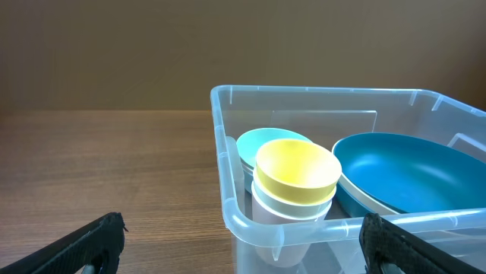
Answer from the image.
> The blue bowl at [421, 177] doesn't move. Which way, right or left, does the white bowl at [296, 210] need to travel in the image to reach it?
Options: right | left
right
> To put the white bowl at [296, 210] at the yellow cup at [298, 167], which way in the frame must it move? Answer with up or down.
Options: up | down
up
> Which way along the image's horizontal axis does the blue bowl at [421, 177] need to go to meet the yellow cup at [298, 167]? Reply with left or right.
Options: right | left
left
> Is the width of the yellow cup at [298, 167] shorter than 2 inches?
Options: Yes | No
No
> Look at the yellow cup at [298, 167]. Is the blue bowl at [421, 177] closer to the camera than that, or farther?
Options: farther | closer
farther
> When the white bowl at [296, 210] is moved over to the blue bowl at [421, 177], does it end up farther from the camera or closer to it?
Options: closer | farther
farther
